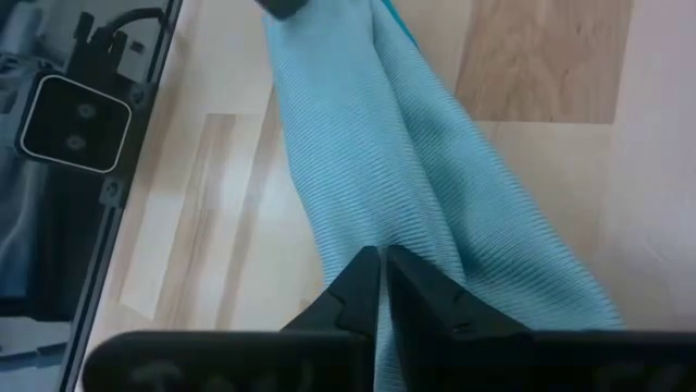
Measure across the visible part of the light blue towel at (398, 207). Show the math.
True size ≈ 6.5 cm
Edge pixels: (324, 264), (486, 141)
Apparent size = √((486 - 324)² + (264 - 141)²) = 203 px
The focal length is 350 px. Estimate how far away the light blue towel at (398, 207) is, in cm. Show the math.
Depth = focal length · true size / apparent size = 350 · 6.5 / 203 = 11.2 cm
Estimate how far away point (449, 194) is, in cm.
10.9
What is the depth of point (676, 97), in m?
0.091
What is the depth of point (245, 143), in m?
0.167
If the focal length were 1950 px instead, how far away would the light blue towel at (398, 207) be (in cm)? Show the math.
Depth = focal length · true size / apparent size = 1950 · 6.5 / 203 = 62.4 cm
